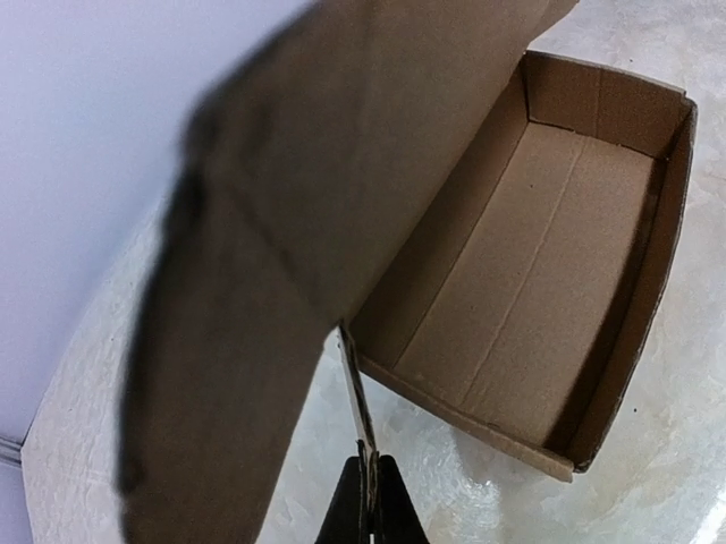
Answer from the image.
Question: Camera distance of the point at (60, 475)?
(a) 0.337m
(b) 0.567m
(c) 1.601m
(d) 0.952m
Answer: a

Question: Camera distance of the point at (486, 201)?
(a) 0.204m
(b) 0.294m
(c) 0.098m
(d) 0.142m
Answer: a

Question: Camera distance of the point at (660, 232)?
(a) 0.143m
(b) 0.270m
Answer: a

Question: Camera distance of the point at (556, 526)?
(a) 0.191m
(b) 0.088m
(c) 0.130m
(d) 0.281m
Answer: c

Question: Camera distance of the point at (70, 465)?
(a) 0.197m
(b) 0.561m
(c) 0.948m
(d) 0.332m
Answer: d

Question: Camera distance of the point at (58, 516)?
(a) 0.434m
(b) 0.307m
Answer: b

